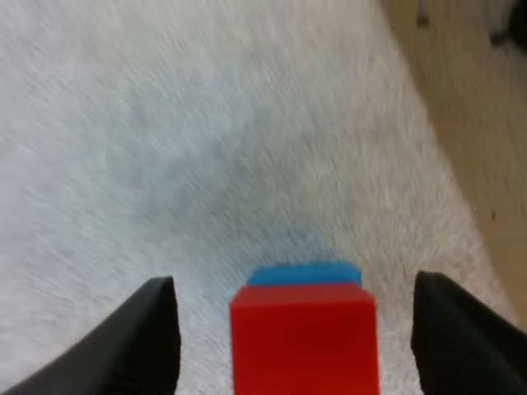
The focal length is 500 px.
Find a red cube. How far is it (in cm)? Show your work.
Position in the image: (305, 339)
Opposite edges: (231, 343), (375, 338)
Apparent span = √((375 - 231)² + (343 - 338)²) = 144 px
Physical span ≈ 3.8 cm
Depth = focal length · physical span / apparent span = 500 · 3.8 / 144 = 13.2 cm
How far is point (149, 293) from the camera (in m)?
0.11
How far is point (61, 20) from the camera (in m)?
0.20
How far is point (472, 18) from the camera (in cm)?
21.1
